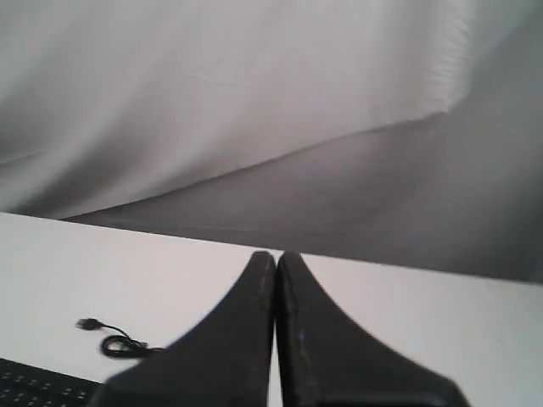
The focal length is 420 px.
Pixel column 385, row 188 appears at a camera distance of 835 millimetres.
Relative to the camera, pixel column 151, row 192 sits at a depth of 970 millimetres.
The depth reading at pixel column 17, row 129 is 937 millimetres.
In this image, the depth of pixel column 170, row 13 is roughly 742 millimetres.
